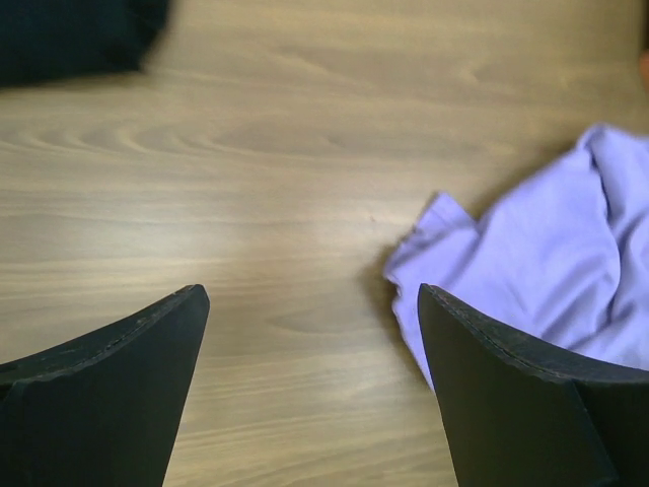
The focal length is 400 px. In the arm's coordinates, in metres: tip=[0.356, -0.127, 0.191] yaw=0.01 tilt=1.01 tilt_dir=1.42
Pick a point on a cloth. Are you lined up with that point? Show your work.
Cloth: pixel (553, 263)
Going straight down, the gripper lands at: (266, 290)
Offset right in the picture ~ 0.246 m
Offset up in the picture ~ 0.021 m
Picture right, in the arm's axes = (cos(yaw), sin(yaw)) = (cos(0.01), sin(0.01)) = (1.000, 0.010)
Picture up, in the arm's axes = (-sin(yaw), cos(yaw)) = (-0.010, 1.000)
Move = offset right * picture right + offset up * picture up = 0.246 * (1.000, 0.010) + 0.021 * (-0.010, 1.000) = (0.246, 0.023) m
Goal = tip + move = (0.356, -0.127) + (0.246, 0.023) = (0.602, -0.104) m
Length of the move = sqrt(0.246**2 + 0.023**2) = 0.247 m
Lined up (within 0.02 m)? 0.247 >= 0.02, so no
